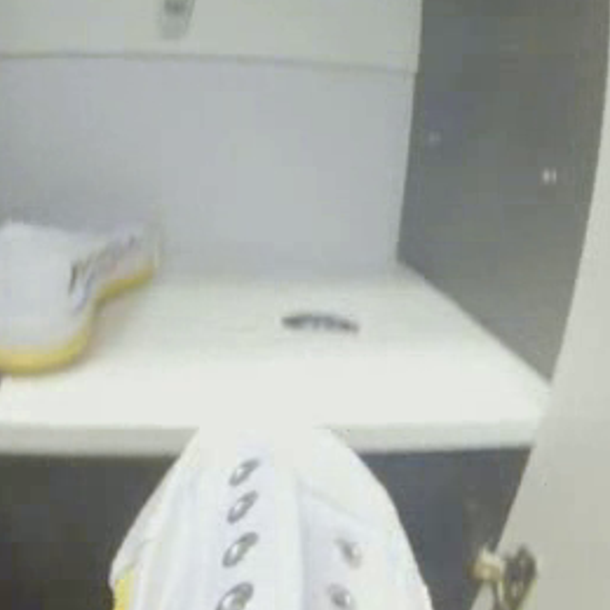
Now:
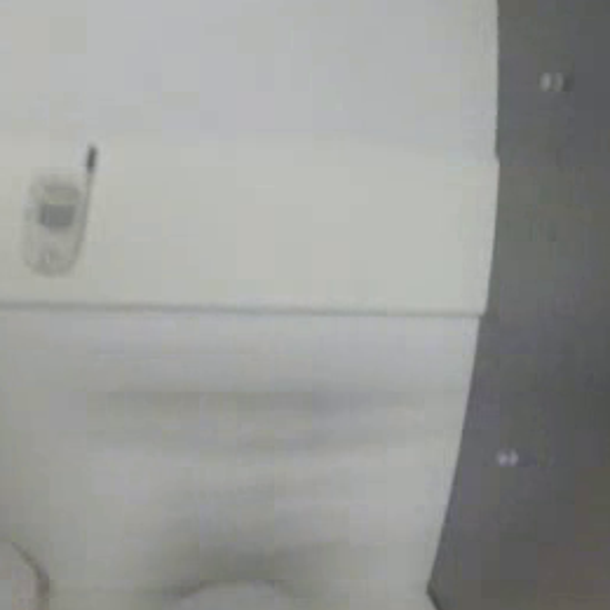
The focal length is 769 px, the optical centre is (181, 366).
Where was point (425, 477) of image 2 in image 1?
[387, 173]
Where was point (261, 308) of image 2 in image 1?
[289, 65]
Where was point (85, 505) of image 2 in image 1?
[182, 184]
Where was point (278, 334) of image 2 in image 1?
[298, 80]
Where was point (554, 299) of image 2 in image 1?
[450, 51]
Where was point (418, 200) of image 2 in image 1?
[376, 10]
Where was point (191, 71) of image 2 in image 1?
out of view
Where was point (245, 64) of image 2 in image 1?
out of view
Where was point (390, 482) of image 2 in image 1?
[366, 174]
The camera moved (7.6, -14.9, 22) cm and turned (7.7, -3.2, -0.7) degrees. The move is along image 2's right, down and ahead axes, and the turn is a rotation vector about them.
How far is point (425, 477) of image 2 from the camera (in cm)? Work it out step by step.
Same point in image 1: (387, 173)
Lens distortion: too large to triangulate
Estimated depth ≈ 33.5 cm
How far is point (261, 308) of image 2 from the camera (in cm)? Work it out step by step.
Same point in image 1: (289, 65)
Lens distortion: too large to triangulate
Estimated depth ≈ 31.0 cm
